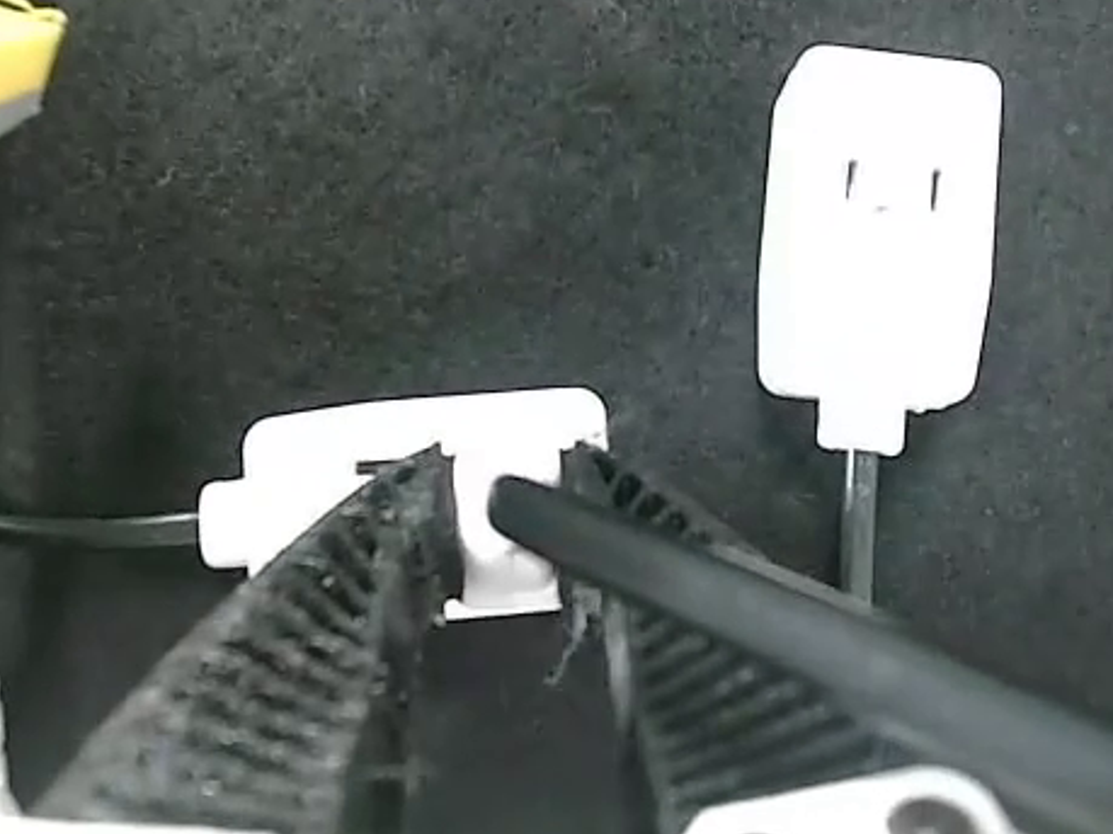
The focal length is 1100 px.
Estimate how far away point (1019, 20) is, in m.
0.176
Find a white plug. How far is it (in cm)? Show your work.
Pixel: (883, 144)
Edges: (860, 450), (894, 54)
Size in pixels = √((894 - 860)² + (450 - 54)²) = 397 px
True size ≈ 5.6 cm
Depth = focal length · true size / size in pixels = 1100 · 5.6 / 397 = 15.5 cm
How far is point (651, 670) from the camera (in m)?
0.096
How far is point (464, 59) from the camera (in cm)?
17.2
